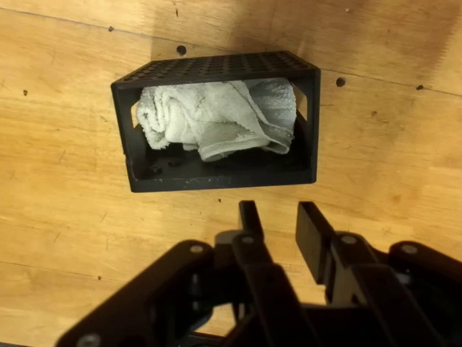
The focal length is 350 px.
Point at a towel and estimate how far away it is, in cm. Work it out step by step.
Location: (228, 116)
Edge pixels: (142, 126), (295, 115)
Size in the image = √((295 − 142)² + (126 − 115)²) = 153 px
Actual size ≈ 11.8 cm
Depth = focal length × actual size ÷ size in the image = 350 × 11.8 ÷ 153 = 27.0 cm
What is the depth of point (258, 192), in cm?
40.4
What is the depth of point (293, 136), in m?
0.270
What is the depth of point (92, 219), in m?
0.427
